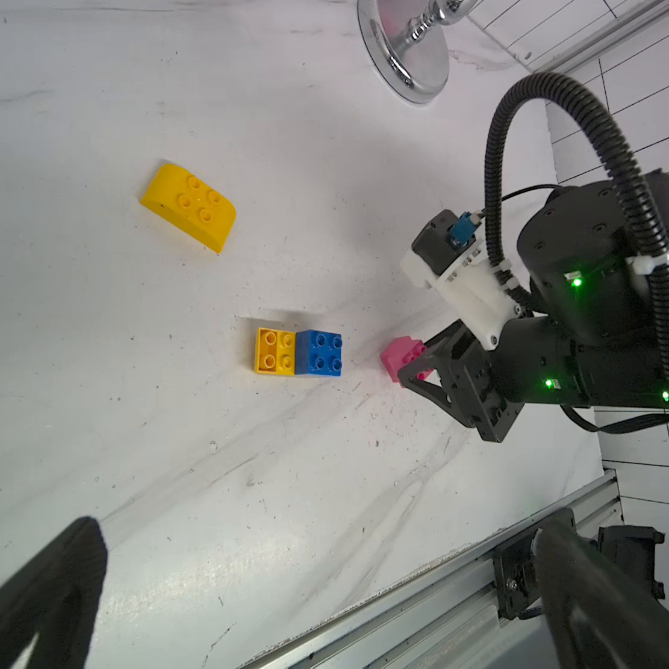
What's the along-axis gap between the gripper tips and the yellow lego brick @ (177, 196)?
About 219mm, forward only.

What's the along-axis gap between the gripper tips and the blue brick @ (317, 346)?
About 200mm, forward only.

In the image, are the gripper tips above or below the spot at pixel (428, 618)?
The gripper tips appear above the spot at pixel (428, 618) in the image.

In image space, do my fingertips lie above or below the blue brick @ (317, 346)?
In the picture, the fingertips are below the blue brick @ (317, 346).

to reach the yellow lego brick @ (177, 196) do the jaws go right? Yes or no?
No

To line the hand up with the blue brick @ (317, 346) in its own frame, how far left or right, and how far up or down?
Go 4mm left and 74mm down.

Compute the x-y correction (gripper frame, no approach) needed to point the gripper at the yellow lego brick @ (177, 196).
You'd move 100mm left and 27mm up.

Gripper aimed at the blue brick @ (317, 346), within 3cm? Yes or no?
No

